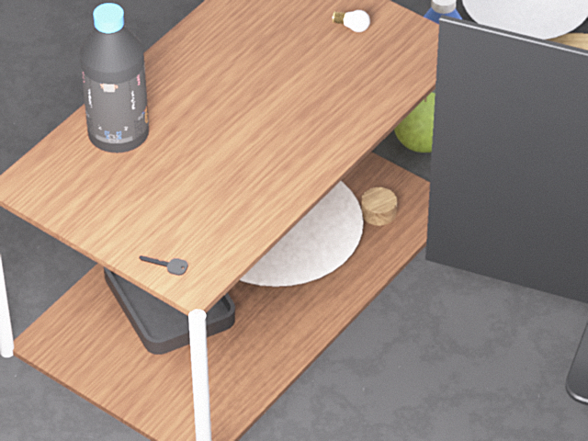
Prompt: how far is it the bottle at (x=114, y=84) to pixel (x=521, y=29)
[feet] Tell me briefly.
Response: 2.5 ft or so.

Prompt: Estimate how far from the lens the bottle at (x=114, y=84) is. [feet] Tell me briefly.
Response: 7.7 ft.

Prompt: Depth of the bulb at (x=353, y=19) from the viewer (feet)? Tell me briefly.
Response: The depth is 8.3 ft.

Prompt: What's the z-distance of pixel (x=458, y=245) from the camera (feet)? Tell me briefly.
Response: Depth: 8.3 ft.

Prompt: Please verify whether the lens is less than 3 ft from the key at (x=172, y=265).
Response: no

